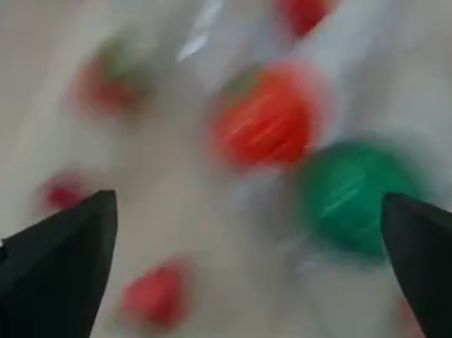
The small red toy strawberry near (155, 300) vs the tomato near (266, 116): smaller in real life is the small red toy strawberry.
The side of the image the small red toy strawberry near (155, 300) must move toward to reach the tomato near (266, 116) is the right.
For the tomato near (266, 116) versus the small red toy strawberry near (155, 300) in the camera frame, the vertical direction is up.
